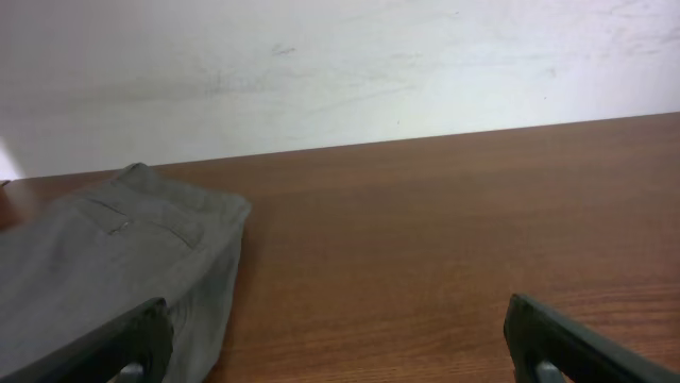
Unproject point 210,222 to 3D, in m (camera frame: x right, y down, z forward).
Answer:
(-0.139, 0.032, 0.365)

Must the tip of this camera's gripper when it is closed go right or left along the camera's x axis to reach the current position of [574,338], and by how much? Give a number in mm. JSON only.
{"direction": "right", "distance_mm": 48}

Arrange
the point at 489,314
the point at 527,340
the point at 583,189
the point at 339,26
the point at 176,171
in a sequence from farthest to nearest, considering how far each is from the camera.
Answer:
1. the point at 176,171
2. the point at 339,26
3. the point at 583,189
4. the point at 489,314
5. the point at 527,340

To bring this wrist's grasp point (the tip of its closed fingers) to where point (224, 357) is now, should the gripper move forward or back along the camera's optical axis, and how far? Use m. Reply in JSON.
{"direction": "forward", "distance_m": 0.179}

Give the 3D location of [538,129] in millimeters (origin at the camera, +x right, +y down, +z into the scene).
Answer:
(355, -114, 619)

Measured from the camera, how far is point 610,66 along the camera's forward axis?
58.7 centimetres

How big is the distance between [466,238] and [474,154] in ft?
0.717

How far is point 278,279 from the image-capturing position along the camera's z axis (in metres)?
0.346

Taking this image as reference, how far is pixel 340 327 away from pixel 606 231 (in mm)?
306

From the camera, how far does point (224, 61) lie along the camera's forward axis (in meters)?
0.544

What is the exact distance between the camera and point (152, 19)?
1.679ft

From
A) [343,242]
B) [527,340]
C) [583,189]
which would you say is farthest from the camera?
[583,189]

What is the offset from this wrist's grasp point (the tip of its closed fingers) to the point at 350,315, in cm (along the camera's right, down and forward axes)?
(0.8, 7.4, 20.6)

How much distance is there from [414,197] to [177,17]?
438mm

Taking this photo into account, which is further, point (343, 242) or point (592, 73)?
point (592, 73)

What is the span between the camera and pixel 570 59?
22.70 inches

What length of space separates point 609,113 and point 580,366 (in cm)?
74.2

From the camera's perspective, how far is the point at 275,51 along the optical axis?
21.31 inches

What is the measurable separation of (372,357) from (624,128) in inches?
24.38

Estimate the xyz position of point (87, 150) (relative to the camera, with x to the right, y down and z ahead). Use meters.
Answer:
(-0.449, -0.074, 0.604)

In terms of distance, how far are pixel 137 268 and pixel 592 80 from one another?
73.1cm

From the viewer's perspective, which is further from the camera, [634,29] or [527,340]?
[634,29]

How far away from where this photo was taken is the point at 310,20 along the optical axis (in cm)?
52.4

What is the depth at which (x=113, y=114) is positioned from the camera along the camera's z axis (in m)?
0.576

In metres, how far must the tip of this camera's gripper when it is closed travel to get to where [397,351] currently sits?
0.200

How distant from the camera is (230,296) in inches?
12.69

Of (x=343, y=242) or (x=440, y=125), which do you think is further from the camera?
(x=440, y=125)
